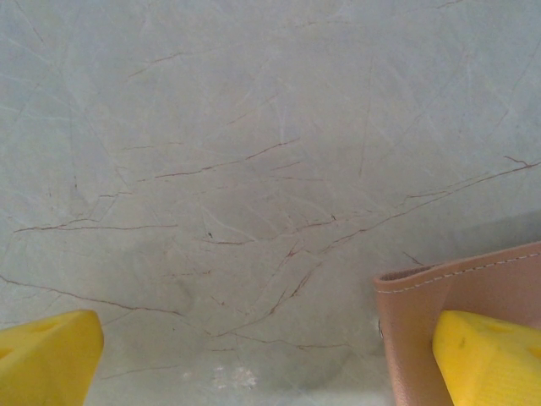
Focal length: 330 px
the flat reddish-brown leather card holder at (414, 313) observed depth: 9 centimetres
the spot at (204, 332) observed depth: 10 centimetres
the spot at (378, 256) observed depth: 10 centimetres
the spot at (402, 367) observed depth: 10 centimetres
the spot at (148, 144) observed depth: 10 centimetres
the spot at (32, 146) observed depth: 10 centimetres
